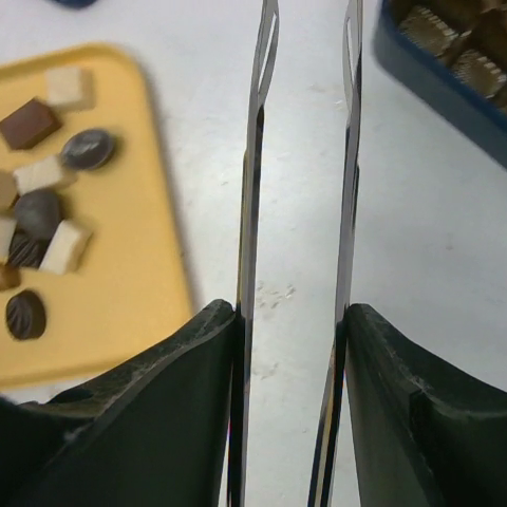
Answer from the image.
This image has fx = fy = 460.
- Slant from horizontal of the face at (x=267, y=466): 0 degrees
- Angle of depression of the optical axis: 79 degrees
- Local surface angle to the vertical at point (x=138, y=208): 90 degrees
